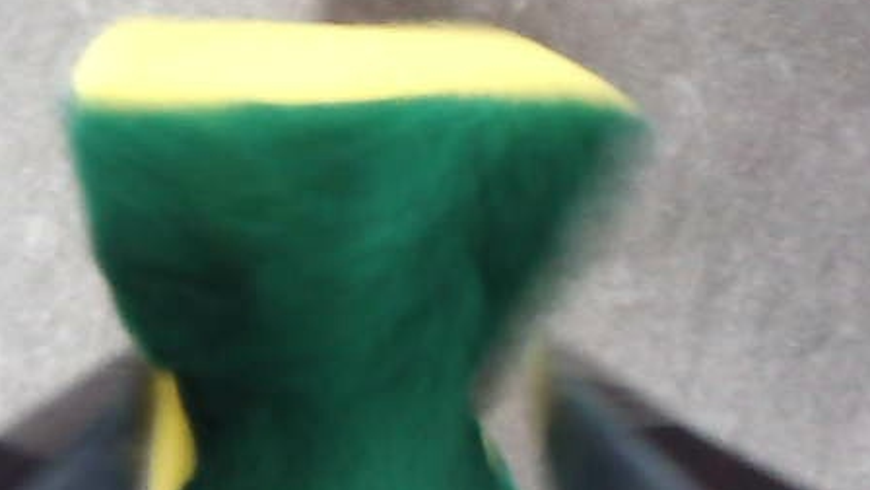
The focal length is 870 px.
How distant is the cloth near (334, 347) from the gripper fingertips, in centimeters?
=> 0.7
